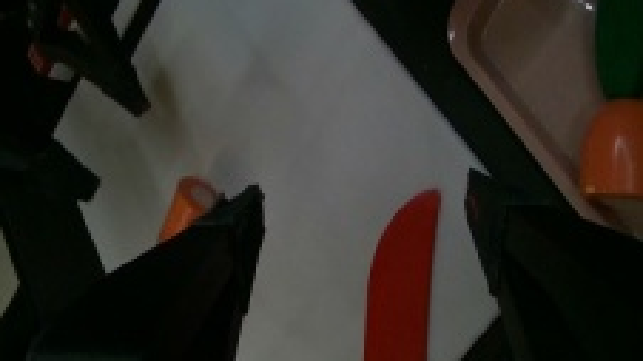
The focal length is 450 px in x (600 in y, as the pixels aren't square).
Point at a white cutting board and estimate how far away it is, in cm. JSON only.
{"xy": [254, 66], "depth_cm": 38.3}
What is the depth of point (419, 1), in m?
0.320
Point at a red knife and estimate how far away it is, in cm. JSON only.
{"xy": [399, 291], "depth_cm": 29.9}
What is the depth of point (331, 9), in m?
0.352
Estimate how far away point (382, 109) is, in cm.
32.5
